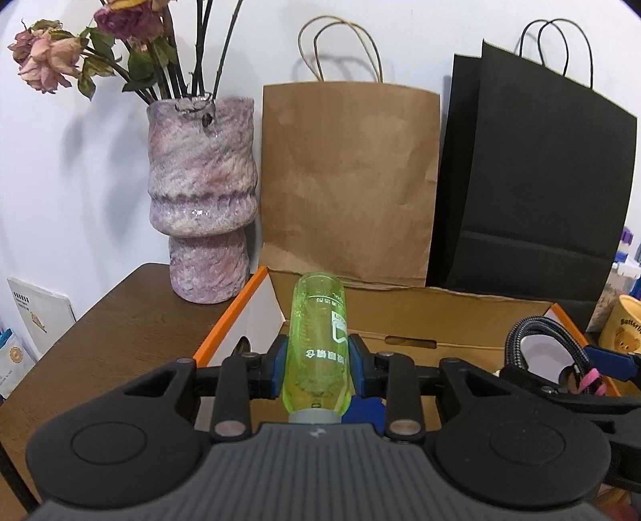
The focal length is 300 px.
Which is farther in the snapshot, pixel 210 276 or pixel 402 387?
pixel 210 276

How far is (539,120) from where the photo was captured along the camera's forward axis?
21.5cm

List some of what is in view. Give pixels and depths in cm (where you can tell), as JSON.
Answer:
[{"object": "black paper bag", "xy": [533, 192], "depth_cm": 24.6}, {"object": "brown paper bag", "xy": [348, 184], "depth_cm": 31.5}, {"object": "open cardboard box", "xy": [440, 316], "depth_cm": 29.3}, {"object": "cable", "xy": [515, 344]}, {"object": "purple vase", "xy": [202, 200], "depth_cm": 28.5}, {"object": "translucent green bottle", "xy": [318, 341], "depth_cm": 13.3}]

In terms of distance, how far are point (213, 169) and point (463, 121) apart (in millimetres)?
262

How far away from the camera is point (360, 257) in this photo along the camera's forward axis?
338 mm

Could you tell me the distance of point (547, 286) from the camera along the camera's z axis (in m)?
0.28

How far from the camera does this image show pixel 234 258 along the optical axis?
353mm

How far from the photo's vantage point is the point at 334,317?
14.6cm

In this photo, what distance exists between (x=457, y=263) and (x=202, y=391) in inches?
10.75

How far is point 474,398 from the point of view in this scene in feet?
0.23

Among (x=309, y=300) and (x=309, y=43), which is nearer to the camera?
(x=309, y=300)

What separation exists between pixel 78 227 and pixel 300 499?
0.66m

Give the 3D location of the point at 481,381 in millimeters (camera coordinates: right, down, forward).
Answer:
(52, 36, 80)

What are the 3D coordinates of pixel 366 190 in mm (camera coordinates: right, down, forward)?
(51, -82, 313)

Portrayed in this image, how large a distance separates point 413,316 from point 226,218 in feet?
0.72

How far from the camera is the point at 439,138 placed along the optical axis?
294 millimetres

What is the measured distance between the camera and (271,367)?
104mm
